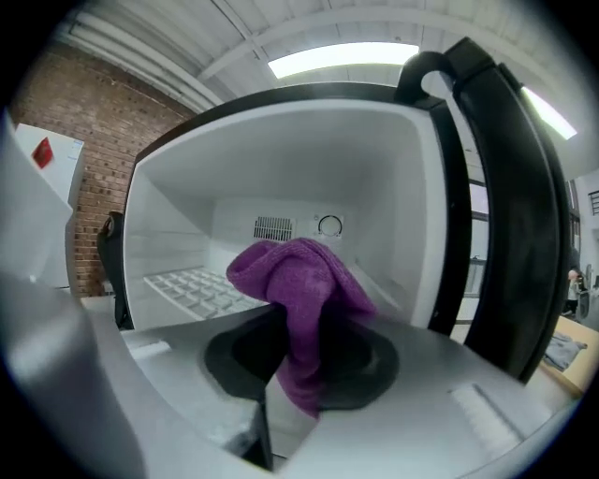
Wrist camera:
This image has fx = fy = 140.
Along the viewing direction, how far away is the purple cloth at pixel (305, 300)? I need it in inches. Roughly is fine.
3in from the camera.
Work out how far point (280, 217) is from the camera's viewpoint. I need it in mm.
Estimated at 287mm.
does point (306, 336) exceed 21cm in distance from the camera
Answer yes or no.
No.
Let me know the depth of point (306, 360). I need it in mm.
Estimated at 88mm.
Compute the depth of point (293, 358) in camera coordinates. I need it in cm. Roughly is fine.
Roughly 9cm from the viewpoint.
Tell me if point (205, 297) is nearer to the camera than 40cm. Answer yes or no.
Yes.
